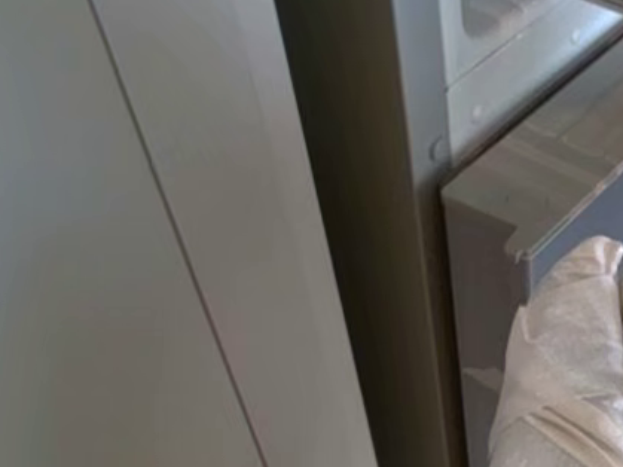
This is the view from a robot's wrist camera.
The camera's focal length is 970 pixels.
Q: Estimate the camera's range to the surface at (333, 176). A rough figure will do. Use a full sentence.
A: From the viewpoint of this photo, the surface at (333, 176) is 43 cm away.
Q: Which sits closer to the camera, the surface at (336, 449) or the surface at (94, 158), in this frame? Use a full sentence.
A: Between the surface at (336, 449) and the surface at (94, 158), the lens is nearest to the surface at (94, 158).
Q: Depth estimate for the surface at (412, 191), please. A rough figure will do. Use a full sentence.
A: The range from the camera to the surface at (412, 191) is 41 cm.
